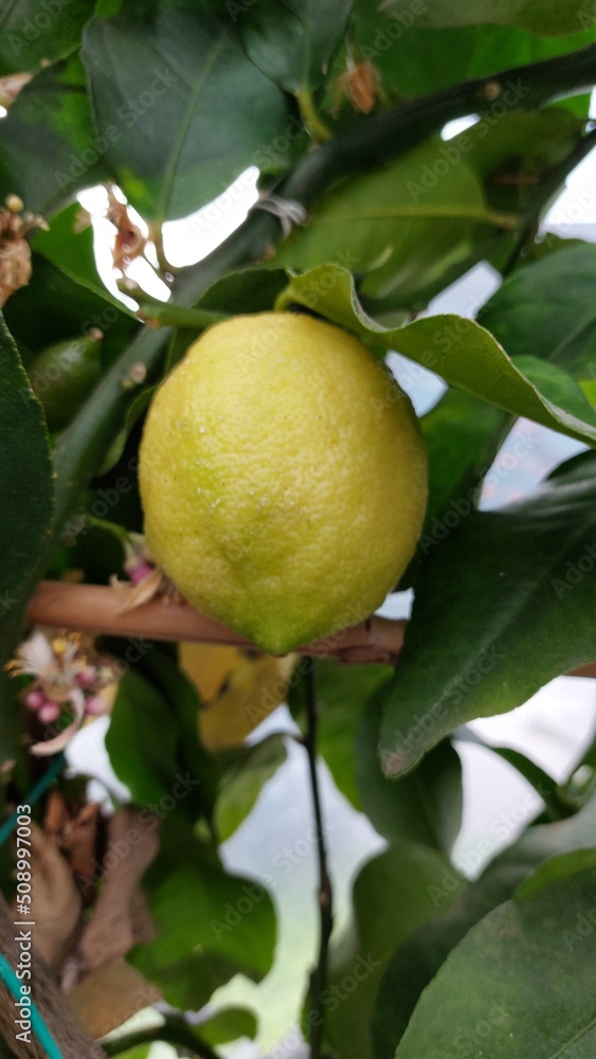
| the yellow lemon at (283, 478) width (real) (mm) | 64 |
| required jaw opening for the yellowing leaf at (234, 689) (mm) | 40 |
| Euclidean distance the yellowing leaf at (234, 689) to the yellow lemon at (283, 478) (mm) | 174 |
